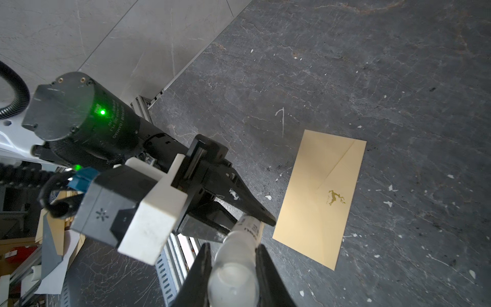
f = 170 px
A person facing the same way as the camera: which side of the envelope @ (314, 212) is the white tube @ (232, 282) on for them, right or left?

left

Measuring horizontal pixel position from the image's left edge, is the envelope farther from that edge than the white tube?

yes

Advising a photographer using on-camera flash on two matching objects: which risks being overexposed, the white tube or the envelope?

the white tube

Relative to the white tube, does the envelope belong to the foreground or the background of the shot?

the background

